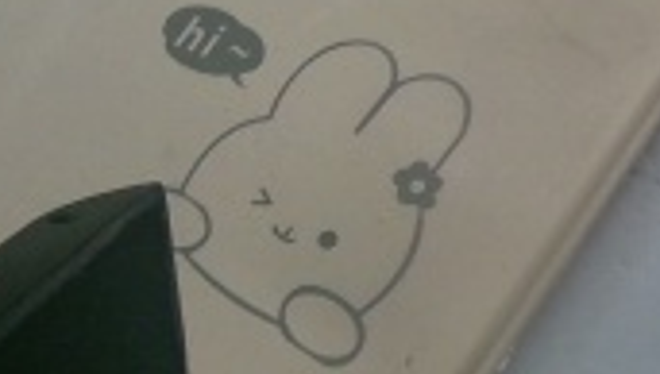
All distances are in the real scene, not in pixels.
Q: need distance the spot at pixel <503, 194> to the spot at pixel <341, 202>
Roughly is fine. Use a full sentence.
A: Measured point to point, the spot at pixel <503, 194> and the spot at pixel <341, 202> are 4 centimeters apart.
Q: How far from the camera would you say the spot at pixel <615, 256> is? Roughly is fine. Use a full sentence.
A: Measured from the camera, the spot at pixel <615, 256> is 18 centimeters away.
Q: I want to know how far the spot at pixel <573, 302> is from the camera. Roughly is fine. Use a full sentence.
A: The camera sees the spot at pixel <573, 302> at a depth of 17 centimeters.
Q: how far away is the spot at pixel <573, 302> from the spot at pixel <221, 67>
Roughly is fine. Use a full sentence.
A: Between the spot at pixel <221, 67> and the spot at pixel <573, 302>, the distance is 11 centimeters.
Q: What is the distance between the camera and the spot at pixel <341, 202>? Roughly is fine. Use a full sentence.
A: The spot at pixel <341, 202> lies at roughly 20 centimeters from the camera.
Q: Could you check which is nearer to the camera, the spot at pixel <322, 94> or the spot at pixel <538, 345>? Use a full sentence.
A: Looking at the spot at pixel <322, 94> and the spot at pixel <538, 345>, what sits nearer the lens is the spot at pixel <538, 345>.
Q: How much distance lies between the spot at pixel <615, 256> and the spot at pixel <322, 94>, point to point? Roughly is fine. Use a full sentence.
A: A string stretched from the spot at pixel <615, 256> to the spot at pixel <322, 94> would measure 8 centimeters.
